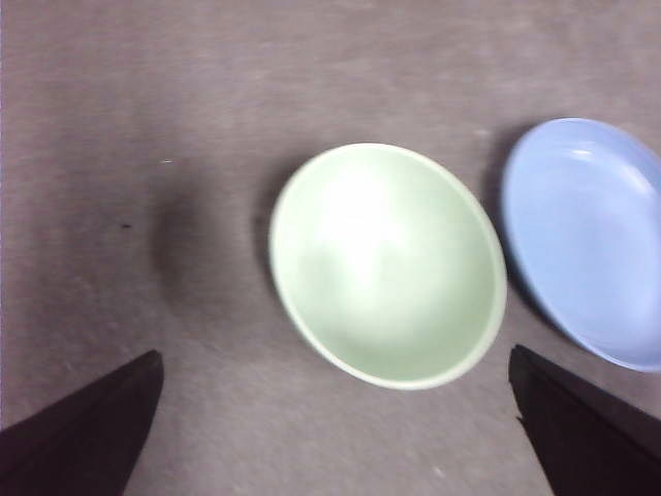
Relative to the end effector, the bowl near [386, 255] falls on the right.
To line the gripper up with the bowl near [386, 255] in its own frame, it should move 3.1 centimeters right and 4.2 centimeters down.
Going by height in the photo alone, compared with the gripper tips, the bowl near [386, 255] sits higher.
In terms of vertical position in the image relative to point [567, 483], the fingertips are further up.
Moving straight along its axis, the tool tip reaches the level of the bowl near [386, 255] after 18.4 centimeters.
